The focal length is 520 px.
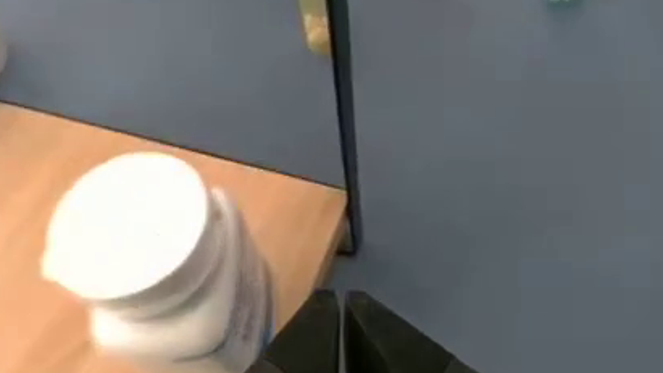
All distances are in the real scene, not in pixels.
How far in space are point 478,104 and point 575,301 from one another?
4.50 inches

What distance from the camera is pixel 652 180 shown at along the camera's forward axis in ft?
0.837

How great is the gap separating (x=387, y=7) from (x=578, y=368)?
23.2 centimetres

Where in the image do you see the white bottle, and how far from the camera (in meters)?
[152, 272], 0.107 meters

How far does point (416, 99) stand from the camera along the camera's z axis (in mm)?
295

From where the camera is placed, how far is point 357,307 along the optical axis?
0.310 ft

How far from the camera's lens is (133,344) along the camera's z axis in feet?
0.395

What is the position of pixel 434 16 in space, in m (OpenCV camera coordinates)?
(0.061, -0.102, 0.328)

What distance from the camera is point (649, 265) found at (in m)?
0.233

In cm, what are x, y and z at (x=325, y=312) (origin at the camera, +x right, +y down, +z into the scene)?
(-0.1, 2.2, 9.1)

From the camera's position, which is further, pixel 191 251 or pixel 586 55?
pixel 586 55

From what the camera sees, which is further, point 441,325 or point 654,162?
point 654,162

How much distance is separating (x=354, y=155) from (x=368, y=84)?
0.122 m

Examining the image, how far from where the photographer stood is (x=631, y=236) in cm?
24.1

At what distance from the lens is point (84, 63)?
1.112 ft

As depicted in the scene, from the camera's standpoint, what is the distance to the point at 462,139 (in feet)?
0.911

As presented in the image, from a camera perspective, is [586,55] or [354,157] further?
[586,55]

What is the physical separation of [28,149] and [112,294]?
0.575 ft
